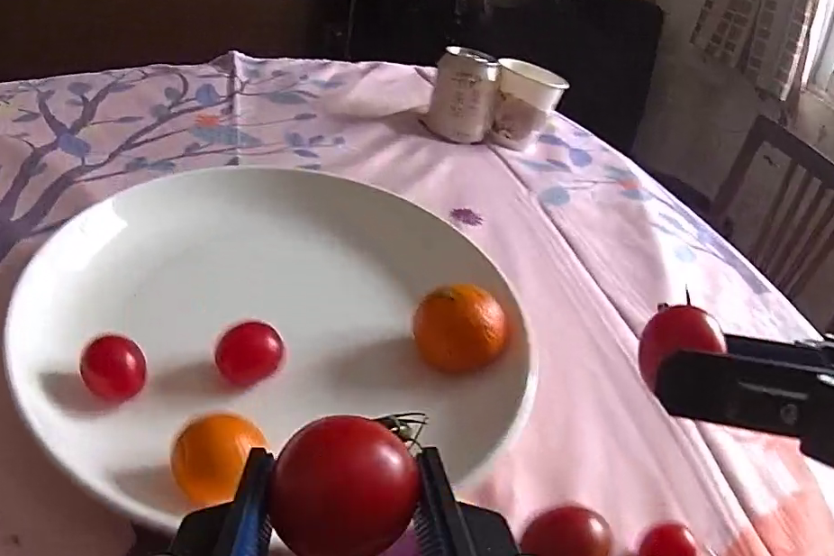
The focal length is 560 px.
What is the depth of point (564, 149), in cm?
55.8
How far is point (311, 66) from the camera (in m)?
0.638
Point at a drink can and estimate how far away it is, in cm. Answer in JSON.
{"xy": [463, 93], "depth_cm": 50.3}
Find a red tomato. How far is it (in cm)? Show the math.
Pixel: (346, 489)
Edges: (271, 492), (419, 492)
Apparent span = 419 - 271 = 148 px
Actual span ≈ 2.9 cm
Depth = focal length × actual span / apparent span = 560 × 2.9 / 148 = 11.0 cm
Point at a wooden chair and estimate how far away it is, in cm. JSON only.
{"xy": [810, 228], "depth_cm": 70.4}
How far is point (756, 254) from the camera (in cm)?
80.3
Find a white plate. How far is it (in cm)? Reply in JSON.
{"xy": [260, 223], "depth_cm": 34.6}
